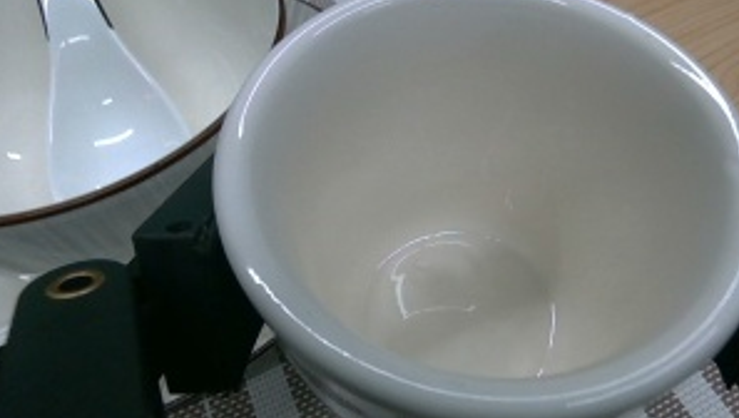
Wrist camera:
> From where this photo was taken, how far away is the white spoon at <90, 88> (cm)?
Roughly 17.7 cm.
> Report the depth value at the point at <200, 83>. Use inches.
It's 7.4 in away.
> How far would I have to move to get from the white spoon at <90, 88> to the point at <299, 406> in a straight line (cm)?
About 11.7 cm.
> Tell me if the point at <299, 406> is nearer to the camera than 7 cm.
No.
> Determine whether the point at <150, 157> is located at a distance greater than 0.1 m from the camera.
Yes.
